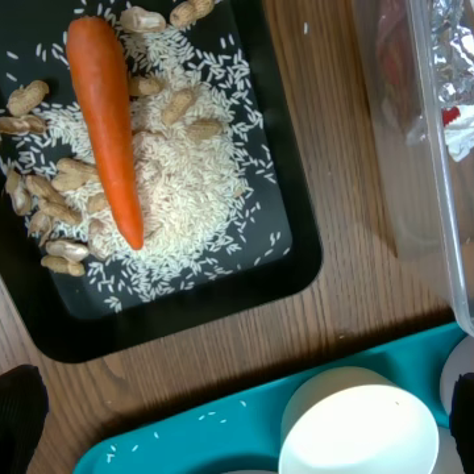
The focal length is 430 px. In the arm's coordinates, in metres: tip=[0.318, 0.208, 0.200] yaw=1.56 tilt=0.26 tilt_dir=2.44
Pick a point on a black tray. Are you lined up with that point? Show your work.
Black tray: at (78, 331)
Where the gripper would land: (200, 213)
Gap right in the image ≈ -0.084 m
Gap up in the image ≈ -0.079 m
Image right, in the arm's axes = (cos(yaw), sin(yaw)) = (cos(1.56), sin(1.56)) = (0.011, 1.000)
Image up, in the arm's axes = (-sin(yaw), cos(yaw)) = (-1.000, 0.011)
Move = gap right * image right + gap up * image up = -0.084 * (0.011, 1.000) + (-0.079) * (-1.000, 0.011) = (0.078, -0.085) m
Goal = tip + move = (0.318, 0.208) + (0.078, -0.085) = (0.396, 0.123) m
Distance to move = sqrt(0.078^2 + (-0.085)^2) = 0.115 m
Lined up (within 0.02 m)? 0.115 >= 0.02, so no
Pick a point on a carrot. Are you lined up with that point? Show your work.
Carrot: at (95, 50)
Where the gripper would land: (200, 213)
Gap right in the image ≈ -0.055 m
Gap up in the image ≈ 0.095 m
Image right, in the arm's axes = (cos(yaw), sin(yaw)) = (cos(1.56), sin(1.56)) = (0.011, 1.000)
Image up, in the arm's axes = (-sin(yaw), cos(yaw)) = (-1.000, 0.011)
Move = gap right * image right + gap up * image up = -0.055 * (0.011, 1.000) + 0.095 * (-1.000, 0.011) = (-0.096, -0.054) m
Goal = tip + move = (0.318, 0.208) + (-0.096, -0.054) = (0.222, 0.154) m
Distance to move = sqrt((-0.096)^2 + (-0.054)^2) = 0.110 m
Lined up (within 0.02 m)? 0.110 >= 0.02, so no
